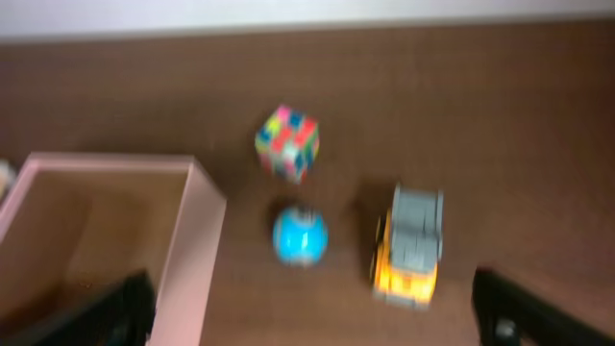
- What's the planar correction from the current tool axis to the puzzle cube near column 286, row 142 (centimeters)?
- It's 2.2 centimeters left and 4.6 centimeters down in the gripper's frame.
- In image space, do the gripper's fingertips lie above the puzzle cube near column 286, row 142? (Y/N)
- N.
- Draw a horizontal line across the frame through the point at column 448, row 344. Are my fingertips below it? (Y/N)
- N.
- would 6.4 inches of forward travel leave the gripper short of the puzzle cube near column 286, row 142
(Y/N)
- Y
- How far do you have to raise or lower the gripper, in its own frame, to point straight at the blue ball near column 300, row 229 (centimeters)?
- For the arm to point straight at the blue ball near column 300, row 229, its up/down shift in the end effector's frame is 10.9 centimeters down.
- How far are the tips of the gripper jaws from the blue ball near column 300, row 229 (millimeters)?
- roughly 216 millimeters
